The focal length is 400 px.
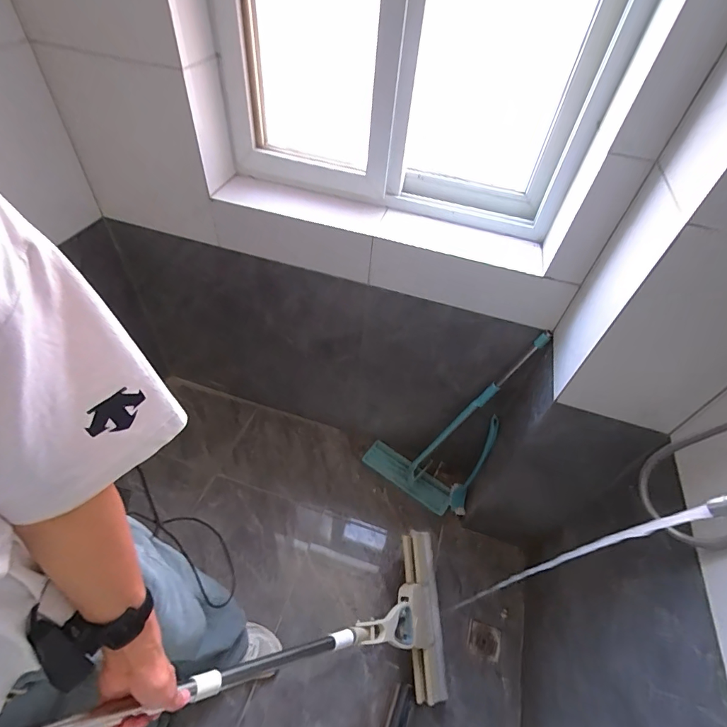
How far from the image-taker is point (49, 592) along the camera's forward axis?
394 millimetres

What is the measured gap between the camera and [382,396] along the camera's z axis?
4.186ft

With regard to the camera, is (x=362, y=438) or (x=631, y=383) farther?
(x=362, y=438)

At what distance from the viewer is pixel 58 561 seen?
0.363 m

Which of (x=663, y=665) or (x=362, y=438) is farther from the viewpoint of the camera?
(x=362, y=438)

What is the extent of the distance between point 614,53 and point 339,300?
0.765m

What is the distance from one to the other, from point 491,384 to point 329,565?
72.1 centimetres

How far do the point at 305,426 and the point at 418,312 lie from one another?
65.2cm

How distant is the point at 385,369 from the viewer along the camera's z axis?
1199mm

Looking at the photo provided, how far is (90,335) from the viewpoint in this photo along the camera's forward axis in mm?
284

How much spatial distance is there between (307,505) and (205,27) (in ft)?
4.097

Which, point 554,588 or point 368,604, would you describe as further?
point 368,604

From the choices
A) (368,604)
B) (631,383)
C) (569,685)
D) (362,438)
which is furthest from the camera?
(362,438)

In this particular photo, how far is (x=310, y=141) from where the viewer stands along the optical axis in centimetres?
112.0

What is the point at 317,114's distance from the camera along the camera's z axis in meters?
1.027

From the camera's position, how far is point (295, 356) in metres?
1.279

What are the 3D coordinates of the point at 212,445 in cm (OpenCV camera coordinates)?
(-51.8, 28.3, 138.7)

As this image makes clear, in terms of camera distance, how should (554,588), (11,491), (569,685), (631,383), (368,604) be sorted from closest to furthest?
1. (11,491)
2. (631,383)
3. (569,685)
4. (554,588)
5. (368,604)

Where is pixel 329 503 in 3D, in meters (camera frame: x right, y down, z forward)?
(-0.110, 0.461, 1.327)

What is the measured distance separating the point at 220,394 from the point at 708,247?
137.1 centimetres

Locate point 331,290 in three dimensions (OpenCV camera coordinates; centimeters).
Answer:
(-8.2, -18.7, 103.4)

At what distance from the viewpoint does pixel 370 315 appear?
1055mm

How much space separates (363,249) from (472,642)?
3.618 ft
